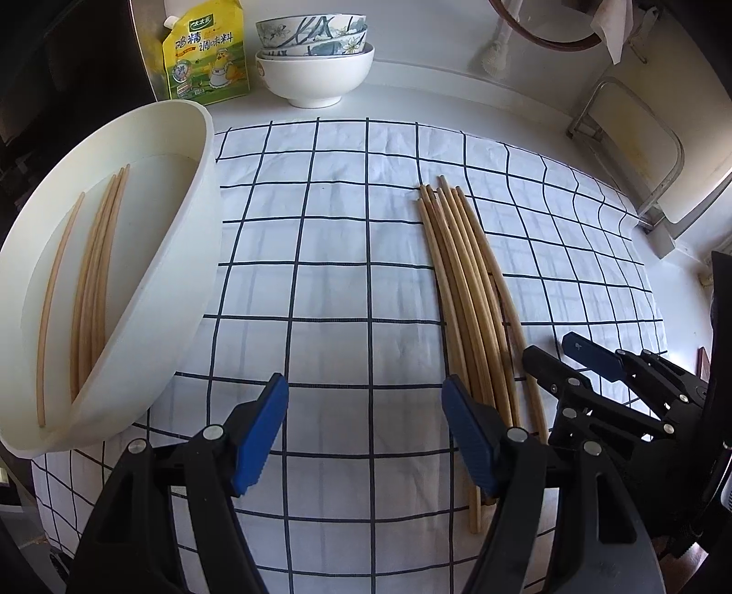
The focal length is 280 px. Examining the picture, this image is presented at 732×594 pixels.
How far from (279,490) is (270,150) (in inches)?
10.38

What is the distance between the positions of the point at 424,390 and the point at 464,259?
0.312 feet

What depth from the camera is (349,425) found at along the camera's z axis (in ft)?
0.466

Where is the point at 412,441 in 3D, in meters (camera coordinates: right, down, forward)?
(0.026, 0.075, 0.141)

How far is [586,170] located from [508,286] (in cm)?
33.3

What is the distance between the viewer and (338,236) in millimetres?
190

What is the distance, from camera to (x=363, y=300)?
0.563 ft

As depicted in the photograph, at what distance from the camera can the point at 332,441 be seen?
138 millimetres

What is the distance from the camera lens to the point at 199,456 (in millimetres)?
62

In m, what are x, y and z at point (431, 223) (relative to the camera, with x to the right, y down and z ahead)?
(0.049, -0.063, 0.199)

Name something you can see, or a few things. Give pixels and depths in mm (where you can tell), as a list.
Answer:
- white checked cloth (330, 256): 182 mm
- yellow seasoning pouch (206, 55)
- white oval basin (183, 256): 102 mm

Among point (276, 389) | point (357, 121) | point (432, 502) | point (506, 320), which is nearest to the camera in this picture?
point (276, 389)

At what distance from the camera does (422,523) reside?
0.121 meters

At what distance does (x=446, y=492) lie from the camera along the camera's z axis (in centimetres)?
13.0

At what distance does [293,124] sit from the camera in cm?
22.2

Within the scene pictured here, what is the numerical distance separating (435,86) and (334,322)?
0.389 meters

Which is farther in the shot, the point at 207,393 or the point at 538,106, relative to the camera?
the point at 538,106

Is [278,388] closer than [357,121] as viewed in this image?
Yes
